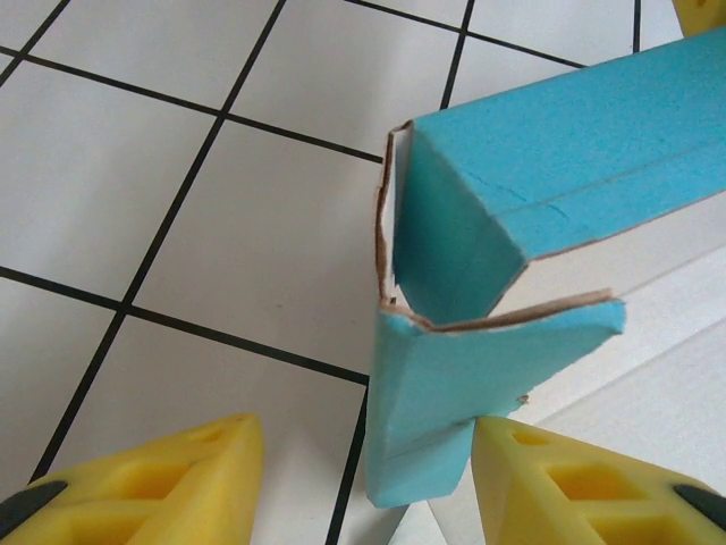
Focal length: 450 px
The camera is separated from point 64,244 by 0.178 m.
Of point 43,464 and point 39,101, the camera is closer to point 43,464.
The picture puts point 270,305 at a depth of 0.178 m.
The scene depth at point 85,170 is 0.192 m.
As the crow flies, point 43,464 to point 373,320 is 0.125 m.
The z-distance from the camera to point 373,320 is 0.180 m.
